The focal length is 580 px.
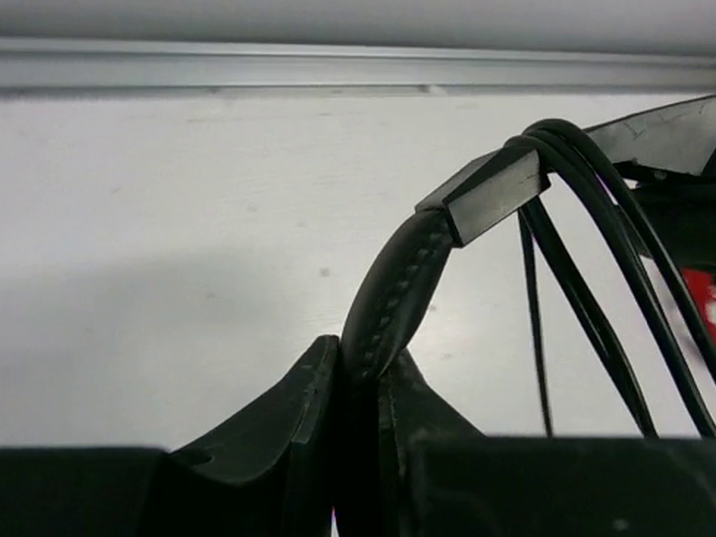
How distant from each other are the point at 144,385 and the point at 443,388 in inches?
10.05

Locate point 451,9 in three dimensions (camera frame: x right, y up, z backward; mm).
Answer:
(89, 250, -552)

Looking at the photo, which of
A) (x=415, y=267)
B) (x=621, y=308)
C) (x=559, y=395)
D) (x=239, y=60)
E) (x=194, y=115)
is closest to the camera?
(x=415, y=267)

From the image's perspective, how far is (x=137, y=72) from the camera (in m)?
0.48

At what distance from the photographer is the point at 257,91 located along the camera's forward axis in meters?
0.51

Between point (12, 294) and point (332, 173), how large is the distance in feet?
0.87

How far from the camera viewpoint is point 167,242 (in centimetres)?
45.6

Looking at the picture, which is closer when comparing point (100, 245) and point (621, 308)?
point (100, 245)

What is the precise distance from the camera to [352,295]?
50.3cm

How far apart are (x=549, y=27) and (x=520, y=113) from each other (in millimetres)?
105

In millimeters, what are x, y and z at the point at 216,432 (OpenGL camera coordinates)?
(-22, -25, -89)

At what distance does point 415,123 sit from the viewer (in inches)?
21.83

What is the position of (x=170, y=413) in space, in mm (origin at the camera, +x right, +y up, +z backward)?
(-143, -109, -437)

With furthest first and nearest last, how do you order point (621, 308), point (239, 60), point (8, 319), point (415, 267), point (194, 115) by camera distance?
point (621, 308) → point (239, 60) → point (194, 115) → point (8, 319) → point (415, 267)

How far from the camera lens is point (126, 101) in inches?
18.25

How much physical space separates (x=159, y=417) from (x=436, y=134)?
1.170 feet

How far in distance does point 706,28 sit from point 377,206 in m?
0.49

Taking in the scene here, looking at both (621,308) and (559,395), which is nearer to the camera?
(559,395)

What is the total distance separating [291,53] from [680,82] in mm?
505

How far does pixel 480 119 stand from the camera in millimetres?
583

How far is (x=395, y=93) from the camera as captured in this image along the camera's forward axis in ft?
1.83

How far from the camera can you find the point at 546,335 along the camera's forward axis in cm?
56.8

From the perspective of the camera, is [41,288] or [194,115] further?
[194,115]
